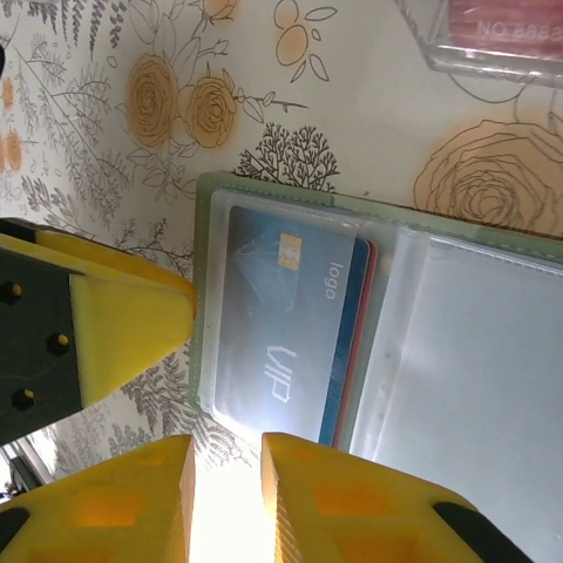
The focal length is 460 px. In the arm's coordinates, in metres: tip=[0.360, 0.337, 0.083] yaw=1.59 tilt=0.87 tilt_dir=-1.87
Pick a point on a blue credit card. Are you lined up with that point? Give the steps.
Blue credit card: pixel (285, 329)
Spot straight below the gripper: (380, 375)
Gap right in the image ≈ -0.035 m
Gap up in the image ≈ 0.007 m
Image right, in the arm's axes = (cos(yaw), sin(yaw)) = (cos(1.59), sin(1.59)) = (-0.019, 1.000)
Image up, in the arm's axes = (-sin(yaw), cos(yaw)) = (-1.000, -0.019)
Move = gap right * image right + gap up * image up = -0.035 * (-0.019, 1.000) + 0.007 * (-1.000, -0.019) = (-0.006, -0.035) m
Goal = tip + move = (0.360, 0.337) + (-0.006, -0.035) = (0.354, 0.302) m
Distance to move = sqrt((-0.006)^2 + (-0.035)^2) = 0.036 m
Lined up (within 0.02 m)? 0.036 >= 0.02, so no
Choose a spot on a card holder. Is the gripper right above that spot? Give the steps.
Card holder: pixel (468, 395)
Spot straight below the gripper: (380, 375)
Gap right in the image ≈ 0.024 m
Gap up in the image ≈ 0.002 m
Image right, in the arm's axes = (cos(yaw), sin(yaw)) = (cos(1.59), sin(1.59)) = (-0.019, 1.000)
Image up, in the arm's axes = (-sin(yaw), cos(yaw)) = (-1.000, -0.019)
Move = gap right * image right + gap up * image up = 0.024 * (-0.019, 1.000) + 0.002 * (-1.000, -0.019) = (-0.002, 0.024) m
Goal = tip + move = (0.360, 0.337) + (-0.002, 0.024) = (0.358, 0.361) m
Distance to move = sqrt((-0.002)^2 + 0.024^2) = 0.024 m
Lined up (within 0.02 m)? 0.024 >= 0.02, so no
